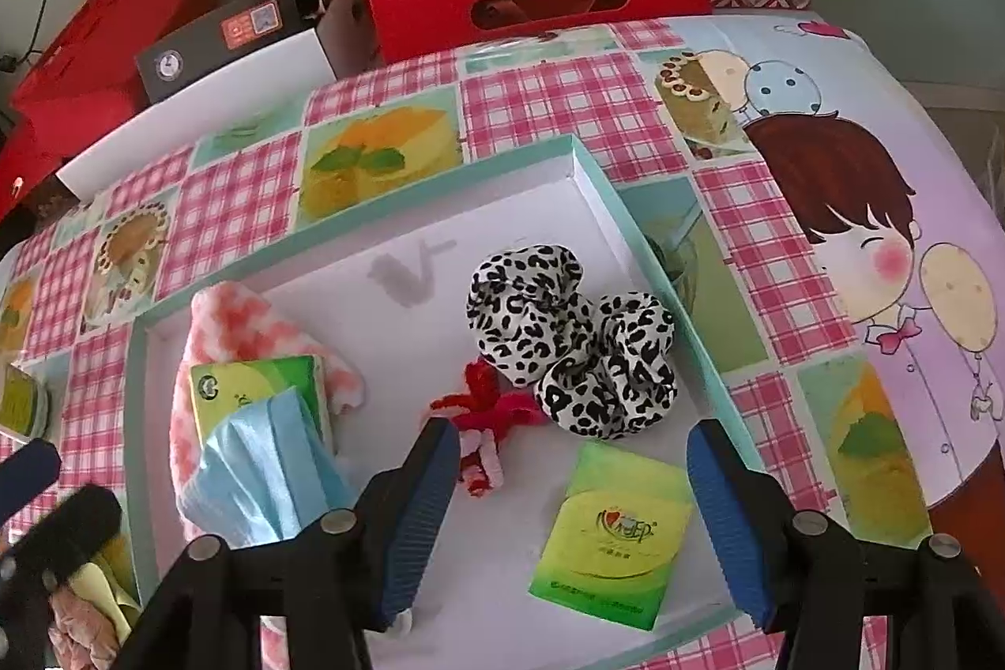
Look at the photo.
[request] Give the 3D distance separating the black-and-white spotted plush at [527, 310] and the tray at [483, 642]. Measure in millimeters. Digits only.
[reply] 138
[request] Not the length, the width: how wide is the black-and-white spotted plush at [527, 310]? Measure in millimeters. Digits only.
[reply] 50
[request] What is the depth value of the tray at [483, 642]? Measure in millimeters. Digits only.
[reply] 158
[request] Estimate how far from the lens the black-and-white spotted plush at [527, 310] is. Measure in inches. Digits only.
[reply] 7.3
